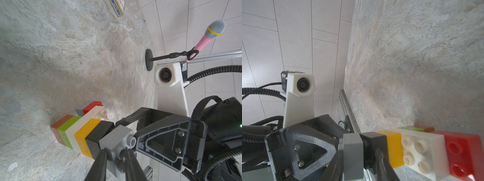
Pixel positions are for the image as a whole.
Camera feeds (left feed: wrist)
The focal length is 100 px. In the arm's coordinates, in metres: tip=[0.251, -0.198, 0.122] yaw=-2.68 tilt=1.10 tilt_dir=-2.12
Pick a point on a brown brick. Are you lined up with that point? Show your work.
Brown brick: at (61, 124)
Going straight down, the gripper lands at: (86, 142)
Gap right in the picture ≈ 0.000 m
Gap up in the picture ≈ 0.014 m
Picture right, in the arm's axes = (cos(yaw), sin(yaw)) = (cos(-2.68), sin(-2.68)) = (-0.895, -0.445)
Picture up, in the arm's axes = (-sin(yaw), cos(yaw)) = (0.445, -0.895)
Move = gap right * picture right + gap up * picture up = 0.000 * (-0.895, -0.445) + 0.014 * (0.445, -0.895) = (0.006, -0.013) m
New position = tip + move = (0.251, -0.198) + (0.006, -0.013) = (0.257, -0.211) m
Length of the move = sqrt(0.006^2 + (-0.013)^2) = 0.014 m
Lined up (within 0.02 m)? 0.014 < 0.02, so yes
